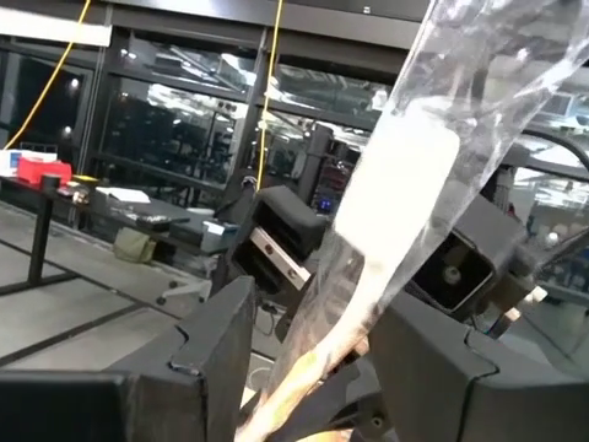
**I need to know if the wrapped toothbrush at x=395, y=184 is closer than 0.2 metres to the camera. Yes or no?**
yes

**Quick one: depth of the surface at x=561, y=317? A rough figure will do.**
approx. 329 centimetres

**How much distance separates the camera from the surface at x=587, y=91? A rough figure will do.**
approx. 307 centimetres

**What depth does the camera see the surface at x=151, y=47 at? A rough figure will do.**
approx. 376 centimetres

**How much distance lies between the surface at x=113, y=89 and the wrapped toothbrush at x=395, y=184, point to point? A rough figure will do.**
approx. 436 centimetres

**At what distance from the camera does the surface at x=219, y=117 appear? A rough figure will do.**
approx. 369 centimetres

